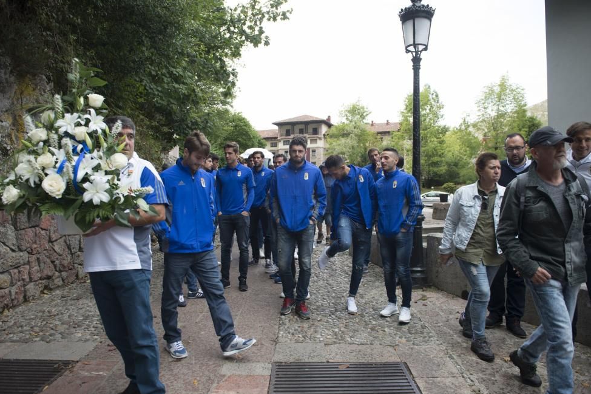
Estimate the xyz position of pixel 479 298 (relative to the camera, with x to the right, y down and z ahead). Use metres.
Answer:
(1.76, 0.98, 3.98)

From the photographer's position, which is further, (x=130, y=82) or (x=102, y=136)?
(x=130, y=82)

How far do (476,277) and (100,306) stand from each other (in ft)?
10.8

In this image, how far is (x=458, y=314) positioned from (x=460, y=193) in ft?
5.76

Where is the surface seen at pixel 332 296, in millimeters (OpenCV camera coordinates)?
(520, 1410, 5876)

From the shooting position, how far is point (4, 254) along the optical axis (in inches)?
208

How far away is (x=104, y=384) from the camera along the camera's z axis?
3.29 metres

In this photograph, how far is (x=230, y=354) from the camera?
12.1 ft

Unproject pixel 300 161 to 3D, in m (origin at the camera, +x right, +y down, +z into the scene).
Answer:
(0.06, -0.43, 5.00)

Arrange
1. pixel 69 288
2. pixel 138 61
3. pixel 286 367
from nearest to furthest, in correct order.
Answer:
pixel 286 367 → pixel 69 288 → pixel 138 61

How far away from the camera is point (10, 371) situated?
3.56m

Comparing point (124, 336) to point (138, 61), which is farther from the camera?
point (138, 61)

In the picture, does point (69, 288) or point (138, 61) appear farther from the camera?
point (138, 61)

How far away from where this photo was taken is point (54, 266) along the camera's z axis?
6282mm

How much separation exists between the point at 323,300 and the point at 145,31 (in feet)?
18.5

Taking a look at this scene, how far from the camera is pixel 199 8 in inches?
396

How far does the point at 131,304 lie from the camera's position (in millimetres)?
2649

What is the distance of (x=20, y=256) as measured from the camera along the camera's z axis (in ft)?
18.2

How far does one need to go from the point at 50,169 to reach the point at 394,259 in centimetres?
383

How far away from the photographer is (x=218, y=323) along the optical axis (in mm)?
3719

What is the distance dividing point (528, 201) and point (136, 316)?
2.83m

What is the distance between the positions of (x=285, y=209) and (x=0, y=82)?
421 centimetres

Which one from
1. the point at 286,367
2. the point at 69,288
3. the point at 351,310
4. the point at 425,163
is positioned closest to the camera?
the point at 286,367
